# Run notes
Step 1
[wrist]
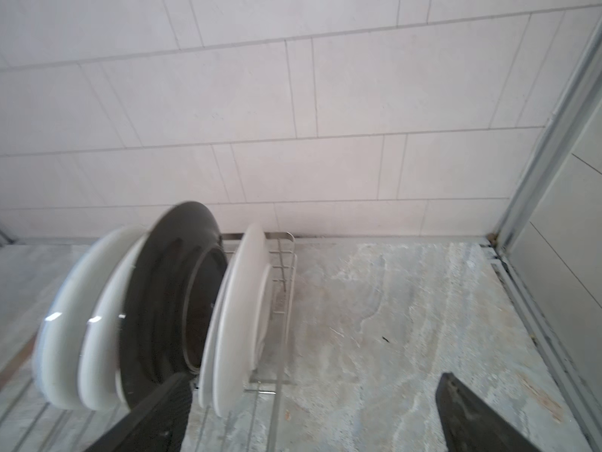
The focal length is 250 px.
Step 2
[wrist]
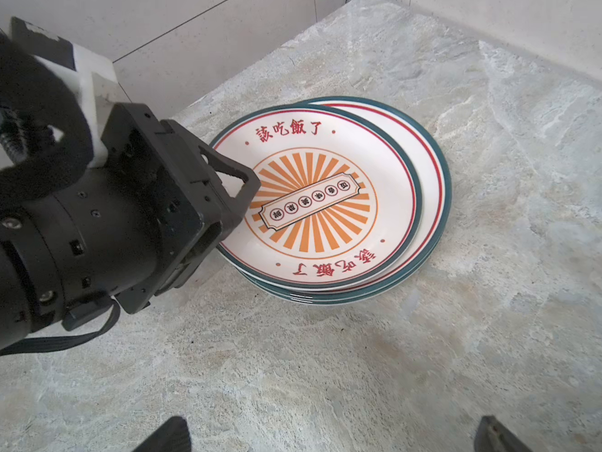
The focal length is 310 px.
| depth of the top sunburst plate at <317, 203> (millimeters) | 270 |
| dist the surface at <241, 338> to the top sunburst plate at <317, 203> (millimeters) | 121 |
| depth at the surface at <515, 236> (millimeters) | 239 |
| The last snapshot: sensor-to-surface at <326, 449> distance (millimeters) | 183 |
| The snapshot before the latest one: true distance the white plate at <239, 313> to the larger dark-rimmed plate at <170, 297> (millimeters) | 64 |
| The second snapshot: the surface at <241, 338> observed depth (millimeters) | 232 |
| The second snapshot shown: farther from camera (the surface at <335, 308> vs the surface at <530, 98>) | surface at <530, 98> |
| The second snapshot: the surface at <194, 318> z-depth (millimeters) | 247 |
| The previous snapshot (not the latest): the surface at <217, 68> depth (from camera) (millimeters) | 407 |
